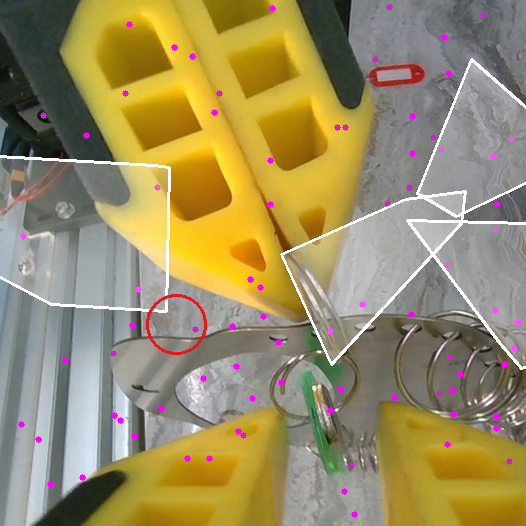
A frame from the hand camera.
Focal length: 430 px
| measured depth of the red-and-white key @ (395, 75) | 38.0 centimeters |
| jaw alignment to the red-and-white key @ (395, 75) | 6.0 centimeters right / 6.1 centimeters up |
